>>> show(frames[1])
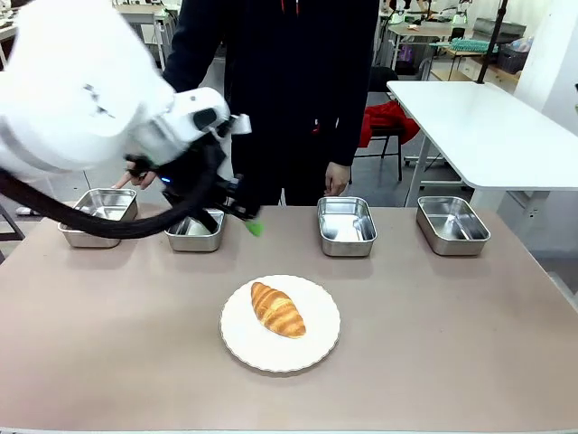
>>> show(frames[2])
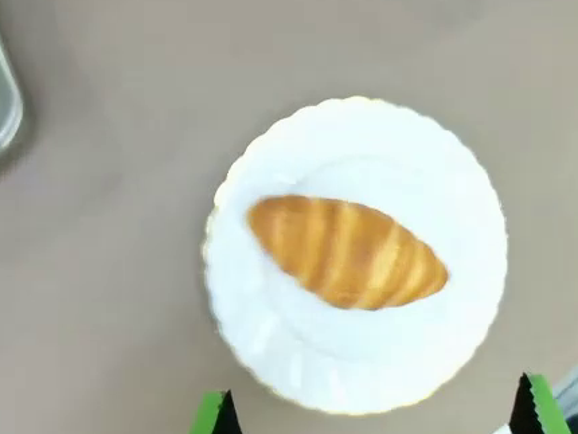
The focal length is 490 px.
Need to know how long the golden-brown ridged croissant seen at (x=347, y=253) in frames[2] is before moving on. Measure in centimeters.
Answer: 12.8
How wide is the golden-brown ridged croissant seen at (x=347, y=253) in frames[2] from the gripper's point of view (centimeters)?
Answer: 6.6
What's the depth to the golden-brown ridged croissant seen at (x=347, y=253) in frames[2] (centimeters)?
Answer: 30.6
